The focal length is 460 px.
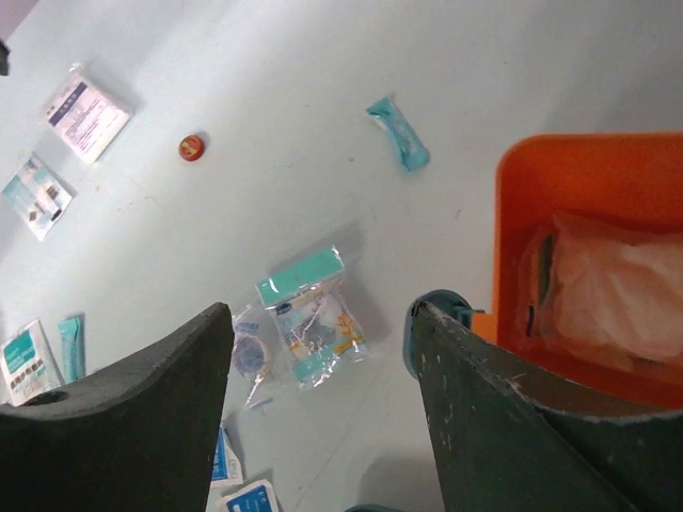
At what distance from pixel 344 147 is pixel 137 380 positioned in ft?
1.155

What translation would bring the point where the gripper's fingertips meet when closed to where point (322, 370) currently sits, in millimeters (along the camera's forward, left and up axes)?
(209, 8, -72)

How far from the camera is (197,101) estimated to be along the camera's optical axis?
0.472 m

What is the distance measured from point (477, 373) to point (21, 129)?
63.8 cm

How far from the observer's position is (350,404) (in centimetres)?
35.2

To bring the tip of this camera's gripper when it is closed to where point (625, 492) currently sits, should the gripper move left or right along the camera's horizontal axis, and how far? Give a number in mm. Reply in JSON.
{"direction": "right", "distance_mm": 37}

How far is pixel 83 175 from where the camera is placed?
0.491 m

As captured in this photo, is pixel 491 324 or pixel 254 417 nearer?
pixel 491 324

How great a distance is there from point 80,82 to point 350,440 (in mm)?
504

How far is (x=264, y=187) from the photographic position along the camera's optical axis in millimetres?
423

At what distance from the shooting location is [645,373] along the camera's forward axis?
0.995 feet

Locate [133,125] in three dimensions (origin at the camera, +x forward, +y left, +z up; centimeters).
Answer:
(48.9, 22.6, 14.2)

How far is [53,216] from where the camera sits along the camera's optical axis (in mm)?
485

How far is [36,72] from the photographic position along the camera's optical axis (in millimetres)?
559

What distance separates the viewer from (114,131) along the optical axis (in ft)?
1.622

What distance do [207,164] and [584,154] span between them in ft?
1.086

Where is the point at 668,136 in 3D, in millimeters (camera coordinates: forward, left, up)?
(220, -153, 56)

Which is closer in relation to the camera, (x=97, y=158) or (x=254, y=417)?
(x=254, y=417)

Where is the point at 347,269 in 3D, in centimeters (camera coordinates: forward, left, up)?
(38.2, -0.4, -1.1)

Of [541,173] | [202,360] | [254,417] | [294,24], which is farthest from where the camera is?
[294,24]

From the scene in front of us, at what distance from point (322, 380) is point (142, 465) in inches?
11.64

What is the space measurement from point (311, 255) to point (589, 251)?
0.682 feet

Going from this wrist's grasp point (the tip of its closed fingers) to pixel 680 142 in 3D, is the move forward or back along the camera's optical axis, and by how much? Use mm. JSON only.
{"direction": "forward", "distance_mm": 75}

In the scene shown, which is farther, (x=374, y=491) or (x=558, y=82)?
(x=558, y=82)

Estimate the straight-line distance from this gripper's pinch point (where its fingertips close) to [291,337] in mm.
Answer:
230

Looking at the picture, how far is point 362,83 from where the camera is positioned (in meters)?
0.423

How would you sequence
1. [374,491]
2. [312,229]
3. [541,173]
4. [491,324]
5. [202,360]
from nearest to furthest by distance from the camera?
[202,360] → [491,324] → [541,173] → [374,491] → [312,229]
